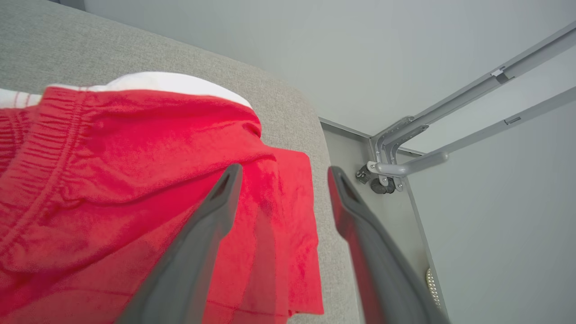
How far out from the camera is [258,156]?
166 mm

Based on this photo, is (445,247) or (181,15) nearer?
(181,15)

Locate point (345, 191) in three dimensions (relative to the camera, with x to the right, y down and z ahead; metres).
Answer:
(0.023, 0.013, 0.088)

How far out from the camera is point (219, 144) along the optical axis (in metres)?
0.153

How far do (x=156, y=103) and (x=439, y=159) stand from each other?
0.849m

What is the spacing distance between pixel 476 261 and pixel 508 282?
83mm

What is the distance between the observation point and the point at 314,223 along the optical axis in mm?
200

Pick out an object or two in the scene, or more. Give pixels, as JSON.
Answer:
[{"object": "red garment", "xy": [113, 157]}]

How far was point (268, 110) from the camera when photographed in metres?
0.266

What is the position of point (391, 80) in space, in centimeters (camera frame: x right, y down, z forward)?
(29.8, -22.1, 62.9)

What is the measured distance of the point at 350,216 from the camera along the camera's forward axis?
0.077 meters

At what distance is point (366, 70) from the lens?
59.9 cm

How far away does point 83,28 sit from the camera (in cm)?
19.4

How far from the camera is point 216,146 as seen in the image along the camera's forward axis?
0.150 metres

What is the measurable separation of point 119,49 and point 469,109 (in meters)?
0.904

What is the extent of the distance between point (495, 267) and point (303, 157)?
69.7 centimetres

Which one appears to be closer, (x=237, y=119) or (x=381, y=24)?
(x=237, y=119)

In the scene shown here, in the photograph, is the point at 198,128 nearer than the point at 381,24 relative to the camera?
Yes
